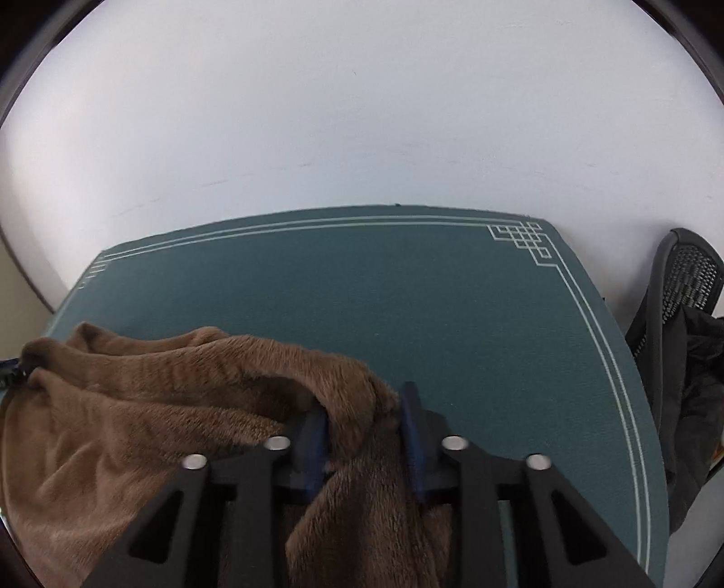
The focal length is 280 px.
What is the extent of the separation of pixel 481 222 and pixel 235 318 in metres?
0.291

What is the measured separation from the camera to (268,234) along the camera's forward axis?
32.0cm

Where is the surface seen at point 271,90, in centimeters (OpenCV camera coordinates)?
(-10.7, -24.9, 23.6)

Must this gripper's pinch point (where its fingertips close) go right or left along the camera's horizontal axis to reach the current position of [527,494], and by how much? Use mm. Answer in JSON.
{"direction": "right", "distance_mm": 41}

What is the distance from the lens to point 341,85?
0.769 ft

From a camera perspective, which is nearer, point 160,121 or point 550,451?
point 550,451

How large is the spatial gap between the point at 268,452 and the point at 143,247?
0.474 m

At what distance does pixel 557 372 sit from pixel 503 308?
0.240ft

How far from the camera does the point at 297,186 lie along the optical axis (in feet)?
1.076

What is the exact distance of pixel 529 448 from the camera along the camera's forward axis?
0.134 metres

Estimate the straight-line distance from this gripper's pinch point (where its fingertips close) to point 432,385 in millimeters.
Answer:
63

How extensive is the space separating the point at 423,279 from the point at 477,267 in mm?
58

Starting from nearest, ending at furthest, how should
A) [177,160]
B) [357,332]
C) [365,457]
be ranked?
[365,457] → [357,332] → [177,160]

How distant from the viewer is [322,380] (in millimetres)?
97

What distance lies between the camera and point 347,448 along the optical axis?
0.095 m

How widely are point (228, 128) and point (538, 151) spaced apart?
391mm

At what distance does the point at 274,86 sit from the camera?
0.231 m

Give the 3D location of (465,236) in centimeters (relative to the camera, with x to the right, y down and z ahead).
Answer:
(11.2, -7.7, 28.8)

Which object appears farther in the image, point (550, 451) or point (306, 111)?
point (306, 111)

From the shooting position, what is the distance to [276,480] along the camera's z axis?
5.9 centimetres

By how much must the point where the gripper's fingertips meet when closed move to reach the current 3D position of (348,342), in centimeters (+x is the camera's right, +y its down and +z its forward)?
(-1.3, -1.1, 7.2)

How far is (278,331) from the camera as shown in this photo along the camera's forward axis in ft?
0.705

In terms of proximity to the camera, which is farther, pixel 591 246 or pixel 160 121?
pixel 591 246

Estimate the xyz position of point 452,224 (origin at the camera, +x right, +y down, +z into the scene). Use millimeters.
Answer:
(104, -97, 306)

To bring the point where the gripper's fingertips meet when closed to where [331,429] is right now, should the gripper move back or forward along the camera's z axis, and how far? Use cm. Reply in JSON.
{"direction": "back", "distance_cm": 3.9}

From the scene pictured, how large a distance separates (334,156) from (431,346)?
248 millimetres

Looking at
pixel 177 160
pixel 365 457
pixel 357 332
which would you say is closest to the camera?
pixel 365 457
